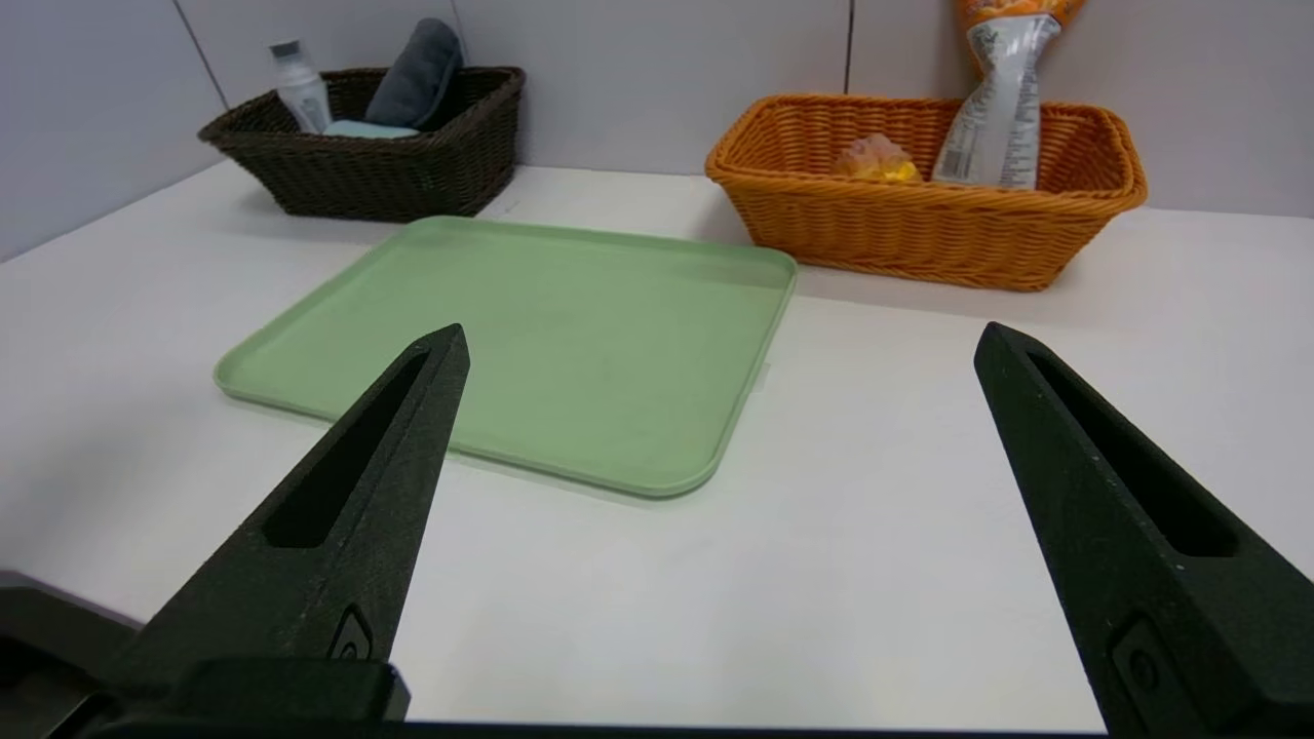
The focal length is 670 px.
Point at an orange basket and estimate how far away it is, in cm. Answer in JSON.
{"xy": [982, 237], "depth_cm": 45.3}
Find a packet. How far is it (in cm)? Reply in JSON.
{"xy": [992, 145], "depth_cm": 49.8}
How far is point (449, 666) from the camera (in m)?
0.302
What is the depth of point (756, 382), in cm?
44.1
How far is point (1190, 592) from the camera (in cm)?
6.7
